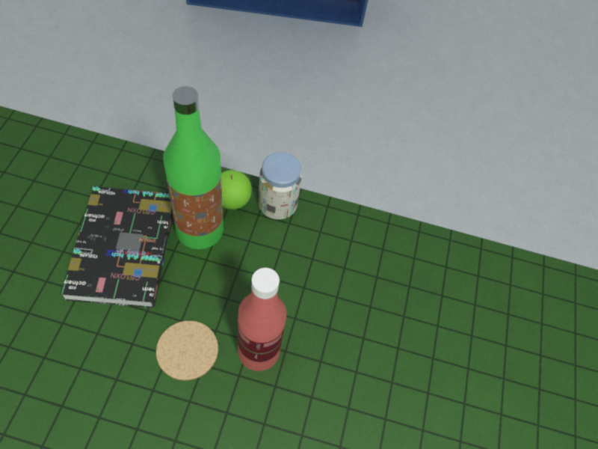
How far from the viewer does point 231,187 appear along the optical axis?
89.9 centimetres

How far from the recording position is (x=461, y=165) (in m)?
2.20

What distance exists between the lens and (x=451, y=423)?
793 millimetres

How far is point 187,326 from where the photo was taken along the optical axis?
828mm

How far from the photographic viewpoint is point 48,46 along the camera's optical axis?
2.34 m

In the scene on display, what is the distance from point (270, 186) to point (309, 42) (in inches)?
70.29

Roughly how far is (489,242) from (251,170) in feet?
4.14

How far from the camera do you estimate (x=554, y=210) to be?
2128mm

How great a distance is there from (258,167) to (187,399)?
4.611ft

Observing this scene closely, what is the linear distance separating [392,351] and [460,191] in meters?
1.41

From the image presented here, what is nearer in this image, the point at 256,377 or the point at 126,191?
the point at 256,377

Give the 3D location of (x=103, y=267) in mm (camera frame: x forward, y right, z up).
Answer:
(846, -291, -64)

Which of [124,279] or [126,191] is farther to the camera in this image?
[126,191]

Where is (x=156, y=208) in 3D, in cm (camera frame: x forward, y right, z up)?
(90.9, -22.8, 2.6)

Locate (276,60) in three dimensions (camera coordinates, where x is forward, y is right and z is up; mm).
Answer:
(2413, -94, 694)

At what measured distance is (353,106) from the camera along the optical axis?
2.31 metres

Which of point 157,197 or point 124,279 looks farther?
point 157,197

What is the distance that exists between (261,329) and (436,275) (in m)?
0.36

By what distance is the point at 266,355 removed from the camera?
755 millimetres

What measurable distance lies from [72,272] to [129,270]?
0.268 ft

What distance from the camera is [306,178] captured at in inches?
82.71
